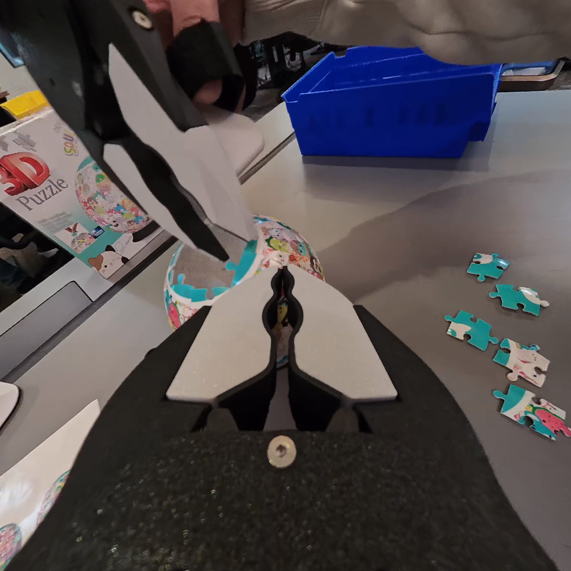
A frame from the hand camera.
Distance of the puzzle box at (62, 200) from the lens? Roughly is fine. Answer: around 306 millimetres
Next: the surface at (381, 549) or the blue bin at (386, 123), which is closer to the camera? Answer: the surface at (381, 549)
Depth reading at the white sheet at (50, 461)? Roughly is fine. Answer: around 229 millimetres
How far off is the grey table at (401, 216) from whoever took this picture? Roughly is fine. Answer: around 309 millimetres
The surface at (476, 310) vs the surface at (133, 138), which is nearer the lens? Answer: the surface at (133, 138)
